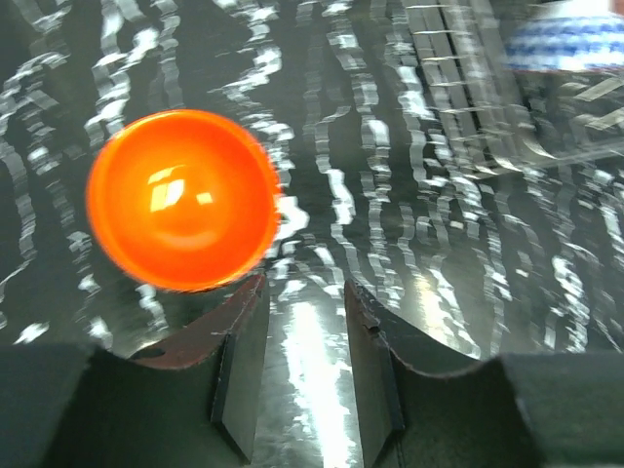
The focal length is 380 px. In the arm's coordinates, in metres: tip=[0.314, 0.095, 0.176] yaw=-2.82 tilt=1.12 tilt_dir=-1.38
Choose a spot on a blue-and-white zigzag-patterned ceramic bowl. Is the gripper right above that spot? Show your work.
Blue-and-white zigzag-patterned ceramic bowl: pixel (551, 44)
Spot straight below the gripper: (252, 307)
Gap right in the image ~ 0.239 m
Gap up in the image ~ 0.230 m
Image right, in the arm's axes = (cos(yaw), sin(yaw)) = (cos(-2.82), sin(-2.82)) = (-0.949, -0.316)
Image up, in the arm's axes = (-sin(yaw), cos(yaw)) = (0.316, -0.949)
Move = gap right * image right + gap up * image up = 0.239 * (-0.949, -0.316) + 0.230 * (0.316, -0.949) = (-0.154, -0.294) m
Goal = tip + move = (0.314, 0.095) + (-0.154, -0.294) = (0.160, -0.199) m
Distance to move = sqrt((-0.154)**2 + (-0.294)**2) = 0.332 m
Lined up (within 0.02 m)? 0.332 >= 0.02, so no
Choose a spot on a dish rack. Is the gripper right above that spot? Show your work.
Dish rack: pixel (508, 122)
Spot straight below the gripper: (252, 307)
Gap right in the image ~ 0.279 m
Gap up in the image ~ 0.214 m
Image right, in the arm's axes = (cos(yaw), sin(yaw)) = (cos(-2.82), sin(-2.82)) = (-0.949, -0.316)
Image up, in the arm's axes = (-sin(yaw), cos(yaw)) = (0.316, -0.949)
Move = gap right * image right + gap up * image up = 0.279 * (-0.949, -0.316) + 0.214 * (0.316, -0.949) = (-0.197, -0.291) m
Goal = tip + move = (0.314, 0.095) + (-0.197, -0.291) = (0.117, -0.196) m
Distance to move = sqrt((-0.197)**2 + (-0.291)**2) = 0.351 m
Lined up (within 0.02 m)? 0.351 >= 0.02, so no
